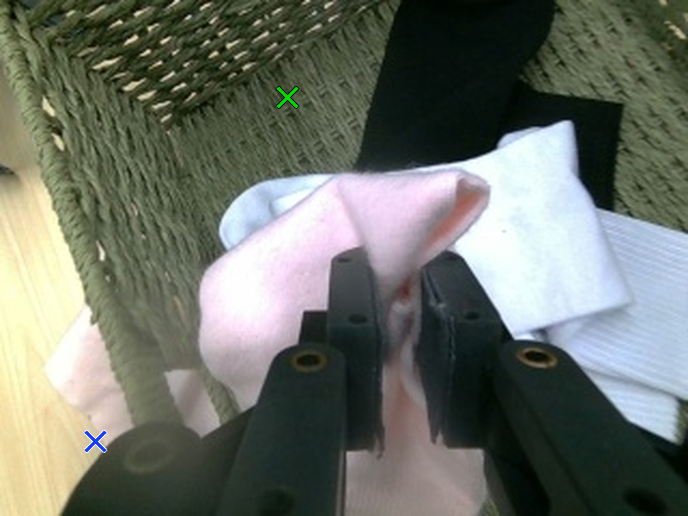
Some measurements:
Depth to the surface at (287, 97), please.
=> 258 mm
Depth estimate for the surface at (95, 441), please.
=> 253 mm
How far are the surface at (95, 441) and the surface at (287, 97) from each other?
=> 214 mm
